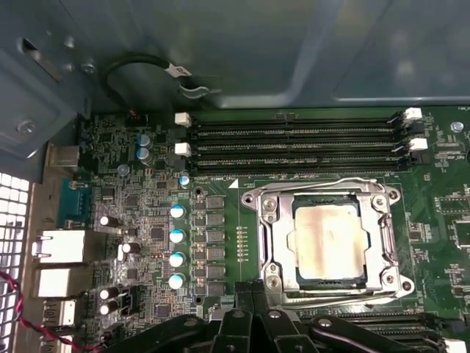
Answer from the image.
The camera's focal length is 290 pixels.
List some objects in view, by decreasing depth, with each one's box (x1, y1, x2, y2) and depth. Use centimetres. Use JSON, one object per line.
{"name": "black memory slot", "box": [198, 118, 391, 132], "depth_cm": 19.7}
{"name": "black memory slot", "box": [197, 130, 396, 146], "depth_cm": 19.5}
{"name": "black memory slot", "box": [192, 160, 407, 176], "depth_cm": 19.1}
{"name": "blue cylindrical capacitor", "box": [137, 134, 152, 149], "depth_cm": 18.7}
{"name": "green motherboard", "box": [77, 107, 470, 341], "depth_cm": 18.7}
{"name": "blue cylindrical capacitor", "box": [136, 148, 153, 166], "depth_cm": 18.5}
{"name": "blue cylindrical capacitor", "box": [178, 175, 190, 189], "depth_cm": 18.1}
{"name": "blue cylindrical capacitor", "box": [170, 204, 186, 219], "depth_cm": 17.7}
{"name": "blue cylindrical capacitor", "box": [169, 229, 186, 243], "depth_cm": 17.4}
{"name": "silver cpu processor", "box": [242, 177, 414, 309], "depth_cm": 17.3}
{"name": "black cable", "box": [99, 54, 195, 113], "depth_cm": 17.2}
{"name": "blue cylindrical capacitor", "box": [169, 252, 186, 268], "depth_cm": 17.1}
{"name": "black memory slot", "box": [356, 321, 427, 332], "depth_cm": 16.9}
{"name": "blue cylindrical capacitor", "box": [168, 273, 186, 290], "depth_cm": 16.8}

